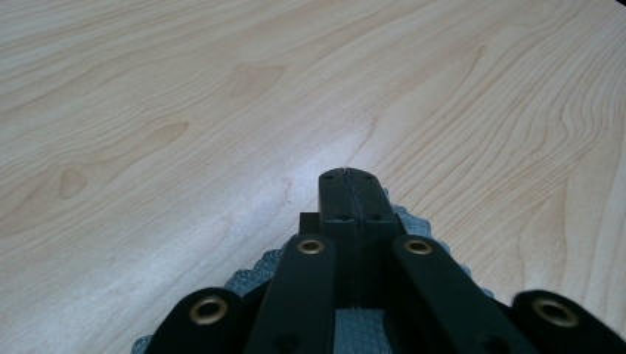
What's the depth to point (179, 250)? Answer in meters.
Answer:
0.138m
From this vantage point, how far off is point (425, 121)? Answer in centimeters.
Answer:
18.8cm
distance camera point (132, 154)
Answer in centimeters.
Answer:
15.6cm
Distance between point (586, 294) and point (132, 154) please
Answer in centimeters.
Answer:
22.7cm
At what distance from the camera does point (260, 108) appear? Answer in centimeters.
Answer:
17.9cm
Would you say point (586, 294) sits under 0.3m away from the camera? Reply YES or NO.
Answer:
YES
